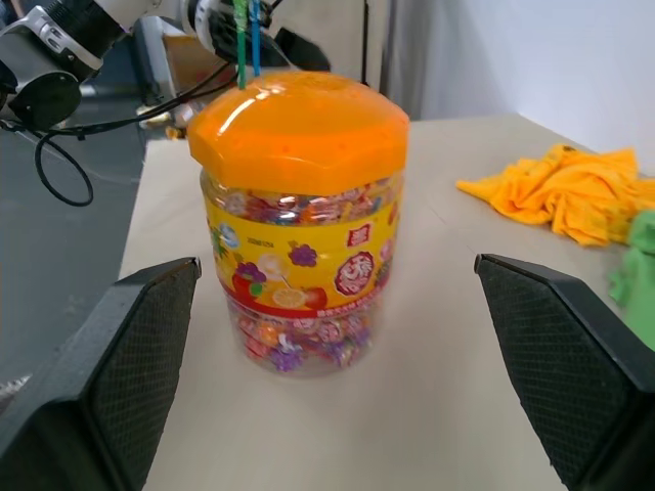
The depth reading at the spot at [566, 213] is 0.492 metres.
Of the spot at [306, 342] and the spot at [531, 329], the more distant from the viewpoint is the spot at [306, 342].
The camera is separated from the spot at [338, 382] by 0.331 metres.
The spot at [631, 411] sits 0.055 metres from the camera.
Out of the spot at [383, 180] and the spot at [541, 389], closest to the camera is the spot at [541, 389].
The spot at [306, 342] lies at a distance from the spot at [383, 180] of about 0.139 metres.
